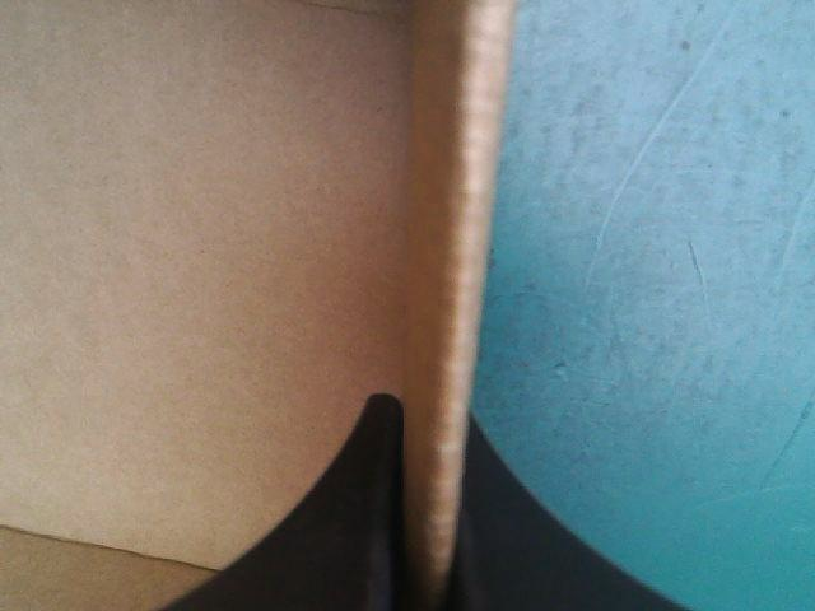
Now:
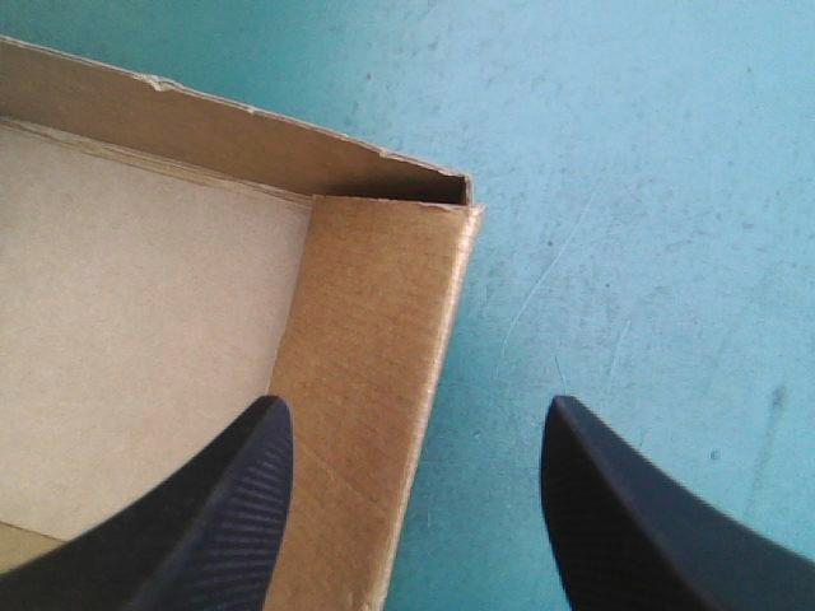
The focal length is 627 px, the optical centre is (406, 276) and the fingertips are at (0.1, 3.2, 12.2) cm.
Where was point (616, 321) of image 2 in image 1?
[798, 175]
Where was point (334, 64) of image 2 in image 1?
out of view
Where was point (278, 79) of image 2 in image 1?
out of view
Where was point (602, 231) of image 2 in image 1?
[781, 14]
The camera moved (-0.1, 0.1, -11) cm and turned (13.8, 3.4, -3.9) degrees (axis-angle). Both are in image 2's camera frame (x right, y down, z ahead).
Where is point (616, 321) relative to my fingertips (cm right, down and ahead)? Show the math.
In image 1: (798, 175)
Lens distortion: small
With the camera's turn undone = (798, 175) rotated by (-13.8, -3.4, 3.9) degrees = (747, 352)
Parallax in x = 747 - 616 = 131 px
Pixels from centre = 747 - 406 = 341 px
Depth = (focal length · move right - pixels from centre · move ahead) / parallax = (627 · (-0.1) - 341 · (-11)) / 131 = (-62.7 - (-3751)) / 131 = 3688.3 / 131 = 28.2 cm
Right of the camera = (x - centre x) · depth / focal length = (616 - 406) · 28.2 / 627 = 9.4 cm
Down from the camera = (y - centre y) · depth / focal length = (321 - 276) · 28.2 / 627 = 2.0 cm
Offset = (right, down, depth) - fingertips = (9.4, 2.0, 28.2) - (0.1, 3.2, 12.2) = (9.3, -1.2, 16.0) cm
Between the fingers? no
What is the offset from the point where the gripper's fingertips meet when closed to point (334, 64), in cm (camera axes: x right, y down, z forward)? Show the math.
In image 1: out of view, so can't triangulate
Estimated depth ≈ 29.4 cm
Right of the camera = (x - centre x) · depth / focal length = (334 - 406) · 29.4 / 627 = -3.4 cm
Down from the camera = (y - centre y) · depth / focal length = (64 - 276) · 29.4 / 627 = -9.9 cm
Offset = (right, down, depth) - fingertips = (-3.4, -9.9, 29.4) - (0.1, 3.2, 12.2) = (-3.5, -13.1, 17.2) cm
Between the fingers? no
